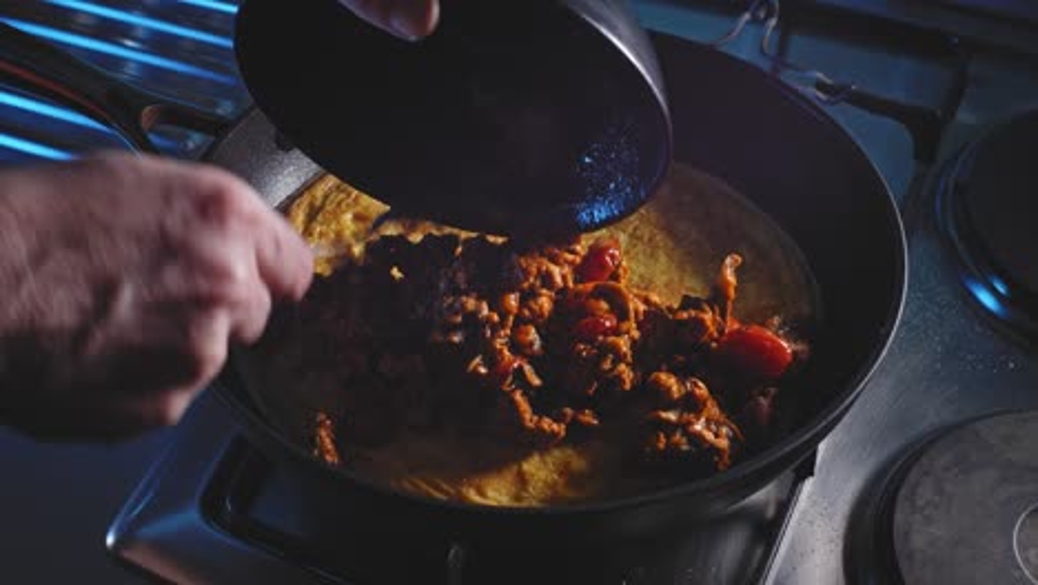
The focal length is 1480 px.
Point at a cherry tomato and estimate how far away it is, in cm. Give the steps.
Location: (755, 353)
Edges: (719, 344), (790, 360)
Size in the image = sqrt((790 - 719)^2 + (360 - 344)^2) = 73 px
Real size: about 2.7 cm
Depth = focal length * real size / size in the image = 1480 * 2.7 / 73 = 54.7 cm
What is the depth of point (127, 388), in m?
0.388
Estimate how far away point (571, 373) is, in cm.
54.3
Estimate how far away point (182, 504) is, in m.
0.531
